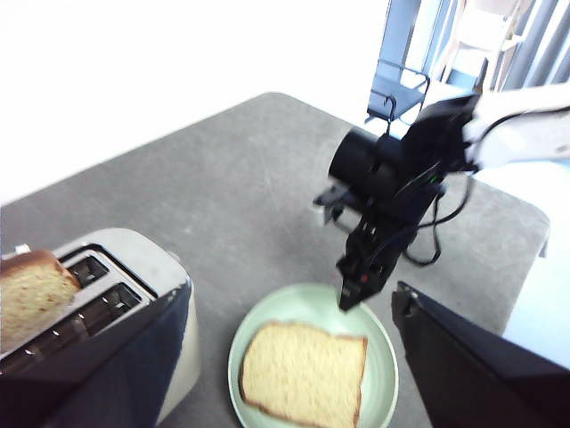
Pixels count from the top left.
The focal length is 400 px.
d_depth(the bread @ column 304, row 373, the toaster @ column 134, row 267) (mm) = 88
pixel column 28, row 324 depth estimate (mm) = 368
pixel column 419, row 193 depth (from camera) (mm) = 411
